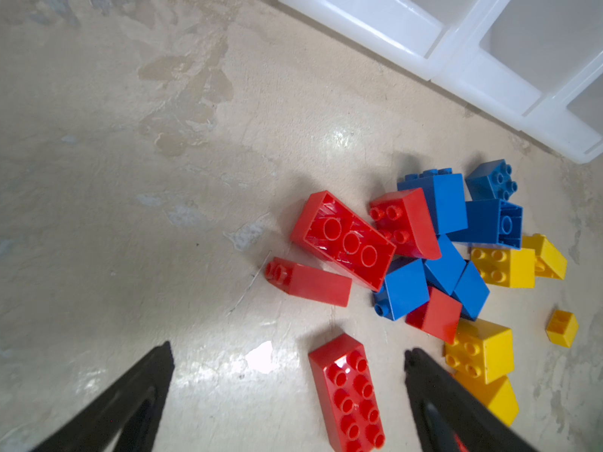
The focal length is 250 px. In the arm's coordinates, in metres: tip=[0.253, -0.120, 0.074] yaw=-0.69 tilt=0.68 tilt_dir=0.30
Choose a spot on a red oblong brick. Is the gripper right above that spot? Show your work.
Red oblong brick: at (348, 391)
Going straight down, the gripper lands at: (246, 320)
Offset right in the picture ~ 0.060 m
Offset up in the picture ~ -0.043 m
Picture right, in the arm's axes = (cos(yaw), sin(yaw)) = (cos(-0.69), sin(-0.69)) = (0.771, -0.637)
Picture up, in the arm's axes = (-sin(yaw), cos(yaw)) = (0.637, 0.771)
Move = offset right * picture right + offset up * picture up = 0.060 * (0.771, -0.637) + (-0.043) * (0.637, 0.771) = (0.019, -0.071) m
New position = tip + move = (0.253, -0.120) + (0.019, -0.071) = (0.272, -0.191) m
Length of the move = sqrt(0.019**2 + (-0.071)**2) = 0.073 m
Lined up (within 0.02 m)? 0.073 >= 0.02, so no
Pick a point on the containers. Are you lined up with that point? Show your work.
Containers: at (489, 78)
Going straight down, the gripper lands at: (246, 320)
Offset right in the picture ~ 0.169 m
Offset up in the picture ~ 0.155 m
Picture right, in the arm's axes = (cos(yaw), sin(yaw)) = (cos(-0.69), sin(-0.69)) = (0.771, -0.637)
Picture up, in the arm's axes = (-sin(yaw), cos(yaw)) = (0.637, 0.771)
Move = offset right * picture right + offset up * picture up = 0.169 * (0.771, -0.637) + 0.155 * (0.637, 0.771) = (0.229, 0.012) m
New position = tip + move = (0.253, -0.120) + (0.229, 0.012) = (0.482, -0.108) m
Length of the move = sqrt(0.229**2 + 0.012**2) = 0.229 m
Lined up (within 0.02 m)? 0.229 >= 0.02, so no
